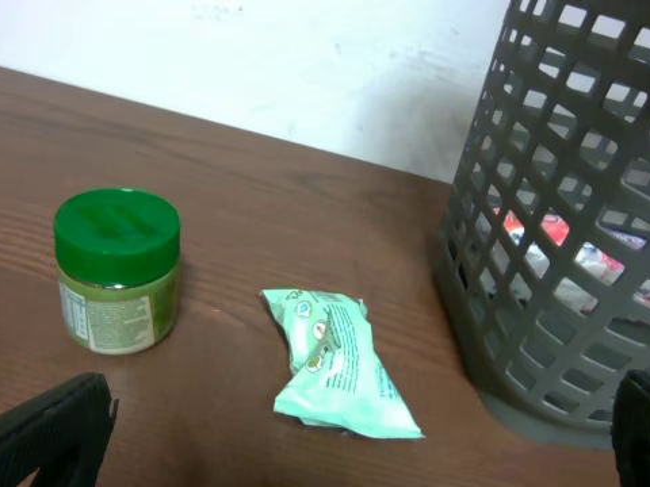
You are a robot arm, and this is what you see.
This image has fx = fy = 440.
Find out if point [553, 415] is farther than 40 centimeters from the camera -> no
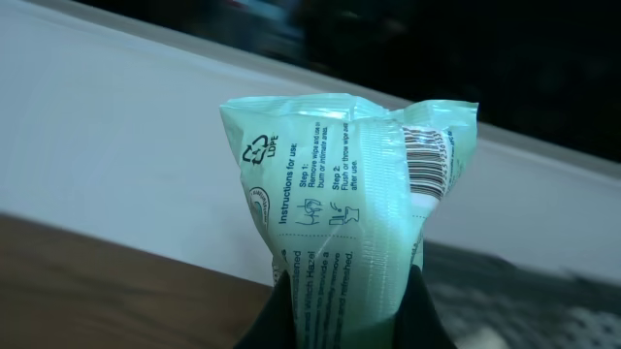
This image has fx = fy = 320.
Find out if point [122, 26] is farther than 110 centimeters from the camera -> no
